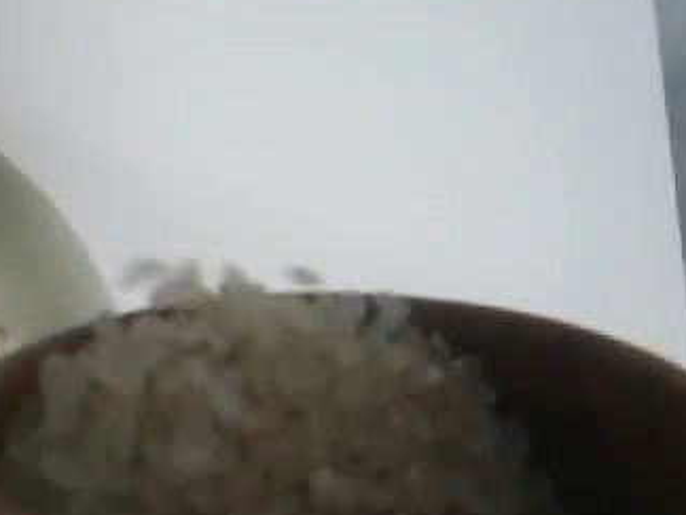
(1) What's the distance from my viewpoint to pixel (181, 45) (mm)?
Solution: 303 mm
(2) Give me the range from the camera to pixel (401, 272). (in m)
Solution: 0.353 m
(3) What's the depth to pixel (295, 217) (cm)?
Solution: 32.2 cm
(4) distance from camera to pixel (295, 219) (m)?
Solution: 0.321 m
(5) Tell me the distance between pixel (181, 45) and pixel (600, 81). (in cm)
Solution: 24.5 cm
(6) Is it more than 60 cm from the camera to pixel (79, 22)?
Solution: No
